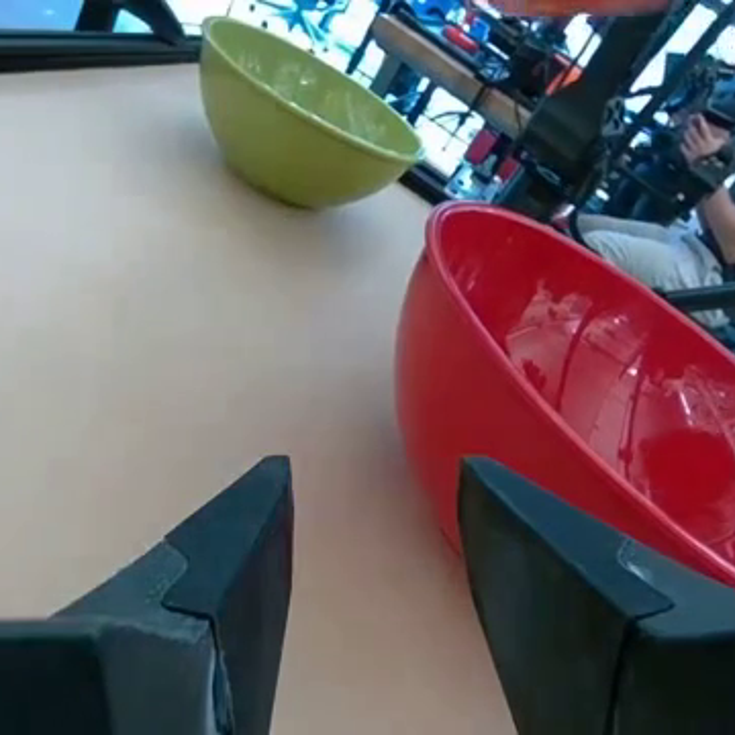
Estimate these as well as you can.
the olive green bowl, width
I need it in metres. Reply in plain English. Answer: That'd be about 0.156 meters.
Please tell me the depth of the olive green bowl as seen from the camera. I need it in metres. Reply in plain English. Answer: About 0.447 meters.
